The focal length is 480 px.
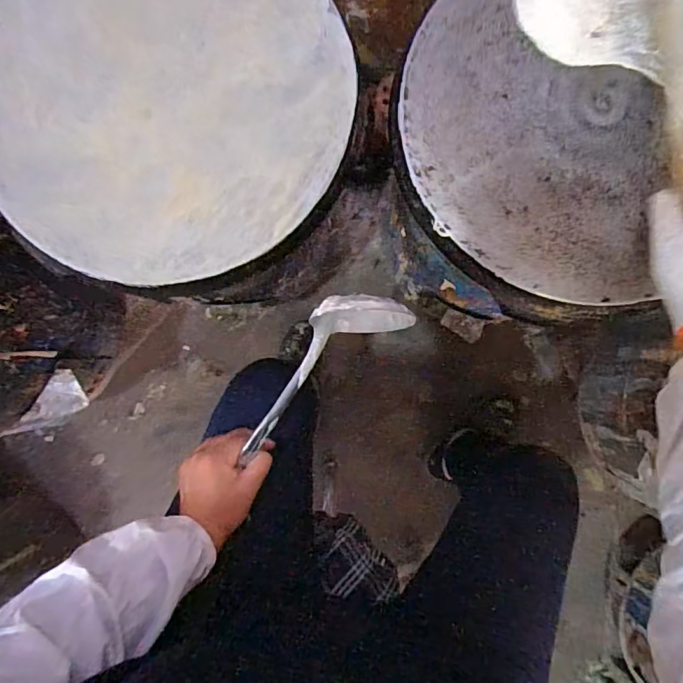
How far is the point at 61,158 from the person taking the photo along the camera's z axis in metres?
0.474

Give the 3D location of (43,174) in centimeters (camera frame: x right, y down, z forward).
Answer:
(-29.7, -16.8, 47.8)

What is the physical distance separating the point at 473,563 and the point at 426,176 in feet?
1.625

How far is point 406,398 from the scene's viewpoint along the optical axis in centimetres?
113.8

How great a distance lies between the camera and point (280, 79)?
1.544 feet

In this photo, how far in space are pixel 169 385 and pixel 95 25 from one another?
0.831m

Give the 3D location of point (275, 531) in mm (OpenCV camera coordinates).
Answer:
(-77, 224, 576)

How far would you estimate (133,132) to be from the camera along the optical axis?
47.0 cm

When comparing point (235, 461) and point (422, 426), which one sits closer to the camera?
point (235, 461)

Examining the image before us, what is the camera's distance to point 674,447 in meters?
0.357

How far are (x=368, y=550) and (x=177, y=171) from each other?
1.711 feet

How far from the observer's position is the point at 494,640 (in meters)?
0.591

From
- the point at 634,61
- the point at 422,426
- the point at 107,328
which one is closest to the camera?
the point at 634,61

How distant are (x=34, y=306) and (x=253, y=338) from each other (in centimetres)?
55.9

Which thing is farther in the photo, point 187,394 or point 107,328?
point 187,394

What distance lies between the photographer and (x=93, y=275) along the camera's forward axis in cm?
47.7

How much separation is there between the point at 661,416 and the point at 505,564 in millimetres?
339

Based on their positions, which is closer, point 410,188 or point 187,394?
point 410,188

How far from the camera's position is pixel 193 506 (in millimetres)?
484

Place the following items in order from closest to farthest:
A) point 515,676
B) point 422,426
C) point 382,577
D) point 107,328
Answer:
point 515,676 < point 382,577 < point 107,328 < point 422,426

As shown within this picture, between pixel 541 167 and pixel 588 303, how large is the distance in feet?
0.462

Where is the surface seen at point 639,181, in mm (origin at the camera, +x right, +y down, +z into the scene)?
(290, -156, 454)

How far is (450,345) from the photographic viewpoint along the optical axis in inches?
44.78
